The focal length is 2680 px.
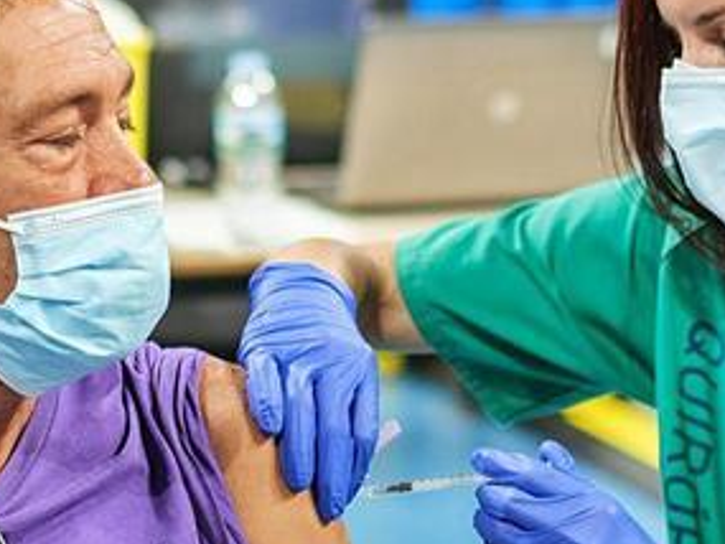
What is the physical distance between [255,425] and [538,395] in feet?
1.64

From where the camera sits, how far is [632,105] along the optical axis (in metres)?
2.01

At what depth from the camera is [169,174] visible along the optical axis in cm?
392

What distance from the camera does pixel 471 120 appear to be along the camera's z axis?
380cm

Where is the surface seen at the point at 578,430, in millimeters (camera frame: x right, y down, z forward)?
(279, 205, 3461)

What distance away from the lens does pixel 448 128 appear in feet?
12.4

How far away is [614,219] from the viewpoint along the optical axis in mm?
2125

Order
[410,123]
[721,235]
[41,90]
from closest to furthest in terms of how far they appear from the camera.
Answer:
[41,90]
[721,235]
[410,123]

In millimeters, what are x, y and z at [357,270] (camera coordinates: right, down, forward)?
(-4, -1, 2258)

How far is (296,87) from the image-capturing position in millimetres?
4081

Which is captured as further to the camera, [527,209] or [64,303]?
[527,209]

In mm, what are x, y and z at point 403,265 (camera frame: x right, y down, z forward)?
(35, -5, 2275)

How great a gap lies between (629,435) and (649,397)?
0.96 meters

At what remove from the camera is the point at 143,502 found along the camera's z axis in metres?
1.71

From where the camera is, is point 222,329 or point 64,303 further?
point 222,329

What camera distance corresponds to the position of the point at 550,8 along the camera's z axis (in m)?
9.06

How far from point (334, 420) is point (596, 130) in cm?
211

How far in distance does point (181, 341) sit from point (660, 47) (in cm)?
179

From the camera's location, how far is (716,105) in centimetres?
187

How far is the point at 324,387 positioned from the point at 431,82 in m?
1.98

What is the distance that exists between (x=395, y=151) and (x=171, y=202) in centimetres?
34

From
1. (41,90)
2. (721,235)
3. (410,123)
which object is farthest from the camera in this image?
(410,123)

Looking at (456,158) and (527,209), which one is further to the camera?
(456,158)
